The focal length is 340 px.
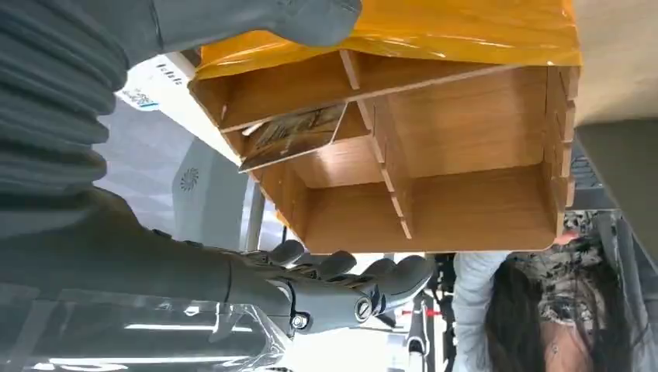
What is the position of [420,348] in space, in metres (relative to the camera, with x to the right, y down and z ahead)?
(0.488, 0.865, 1.802)

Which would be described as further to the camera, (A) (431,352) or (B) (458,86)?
(A) (431,352)

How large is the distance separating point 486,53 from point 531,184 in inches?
5.11

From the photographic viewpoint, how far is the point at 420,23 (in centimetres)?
15.0

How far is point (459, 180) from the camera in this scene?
0.850 ft

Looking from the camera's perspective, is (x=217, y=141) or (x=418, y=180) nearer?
(x=418, y=180)

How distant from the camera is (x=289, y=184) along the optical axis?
286 millimetres

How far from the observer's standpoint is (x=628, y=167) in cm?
26.4

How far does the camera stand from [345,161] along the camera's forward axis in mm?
278

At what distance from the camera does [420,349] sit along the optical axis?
180.1 cm

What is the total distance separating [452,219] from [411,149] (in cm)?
6.1

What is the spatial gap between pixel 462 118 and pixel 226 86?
160 mm

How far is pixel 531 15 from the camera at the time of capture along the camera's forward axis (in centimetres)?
14.4

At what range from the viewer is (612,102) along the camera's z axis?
0.286 metres

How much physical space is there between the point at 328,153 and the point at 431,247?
0.109m

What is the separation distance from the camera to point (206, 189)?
1.185 metres

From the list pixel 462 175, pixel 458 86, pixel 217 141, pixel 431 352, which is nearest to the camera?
pixel 458 86

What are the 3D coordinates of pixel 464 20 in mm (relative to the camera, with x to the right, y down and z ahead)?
(60, -75, 148)

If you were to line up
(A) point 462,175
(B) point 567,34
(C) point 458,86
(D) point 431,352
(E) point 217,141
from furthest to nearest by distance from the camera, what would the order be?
(D) point 431,352, (E) point 217,141, (A) point 462,175, (C) point 458,86, (B) point 567,34

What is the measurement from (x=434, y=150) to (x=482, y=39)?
11.2 centimetres

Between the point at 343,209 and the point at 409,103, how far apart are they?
0.110 m

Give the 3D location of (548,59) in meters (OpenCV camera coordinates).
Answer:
(0.092, -0.054, 0.140)

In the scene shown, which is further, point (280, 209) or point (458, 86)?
point (280, 209)
